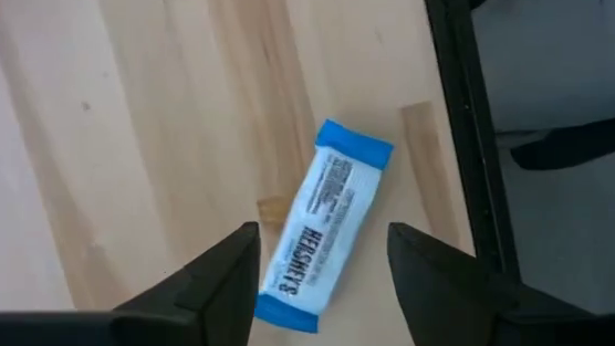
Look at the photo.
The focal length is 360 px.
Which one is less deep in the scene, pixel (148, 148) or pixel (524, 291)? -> pixel (524, 291)
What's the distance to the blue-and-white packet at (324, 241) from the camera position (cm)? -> 15.4 cm
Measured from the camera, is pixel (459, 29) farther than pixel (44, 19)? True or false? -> true
